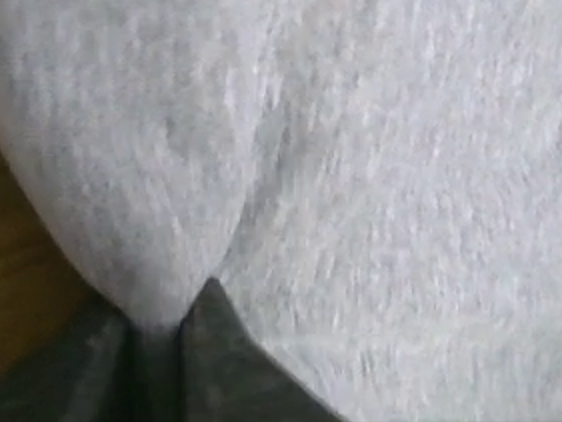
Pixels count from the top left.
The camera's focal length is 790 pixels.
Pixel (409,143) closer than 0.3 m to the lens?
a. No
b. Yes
b
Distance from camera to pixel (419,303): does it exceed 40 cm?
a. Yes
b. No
b
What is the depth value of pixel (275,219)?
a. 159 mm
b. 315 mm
a
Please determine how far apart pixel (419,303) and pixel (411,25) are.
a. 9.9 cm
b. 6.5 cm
b
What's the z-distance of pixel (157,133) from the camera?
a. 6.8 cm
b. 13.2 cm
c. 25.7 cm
b
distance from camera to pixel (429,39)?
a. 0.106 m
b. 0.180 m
b
